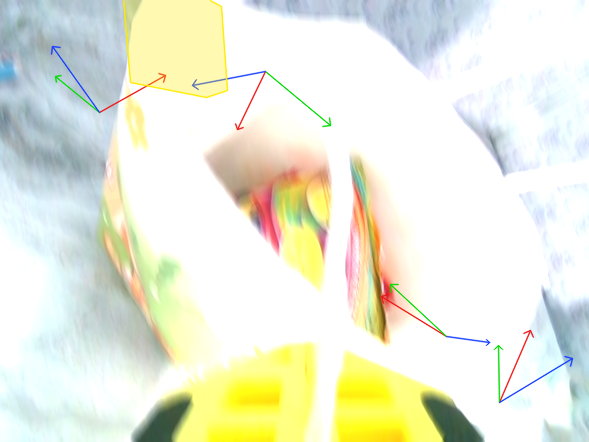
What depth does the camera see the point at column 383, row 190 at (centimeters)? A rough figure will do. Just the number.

27

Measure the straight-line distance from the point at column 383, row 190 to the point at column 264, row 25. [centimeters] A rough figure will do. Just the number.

15

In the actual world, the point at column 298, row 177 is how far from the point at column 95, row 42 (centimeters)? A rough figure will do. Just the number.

31

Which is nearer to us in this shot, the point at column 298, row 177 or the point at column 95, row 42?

point at column 298, row 177

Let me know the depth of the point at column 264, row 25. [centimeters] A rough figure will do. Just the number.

17

